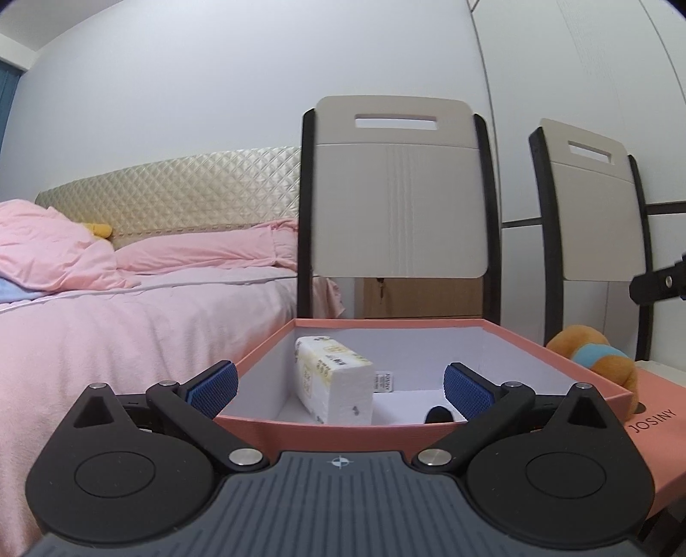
**Find the distance between the point at (263, 51) and the camera. I need it in cm.**
126.6

**Say how far the point at (573, 145) is from the white tissue pack @ (332, 378). I need it in cm.**
66.1

**Need depth of the white tissue pack @ (332, 378) from the camera. I need it in cm.**
33.1

**How far apart are the point at (234, 96) and the open salmon-pink box @ (325, 433) in real space, point to point? I need it in cm.**
158.8

**If I'm looking through this camera, how far away is the open salmon-pink box @ (325, 433)? I need it in cm.**
14.4

**Range to the point at (234, 96)? I need it in cm.**
128.2

**Do you think the point at (573, 145) or the point at (150, 81) is closer to the camera?**
point at (573, 145)

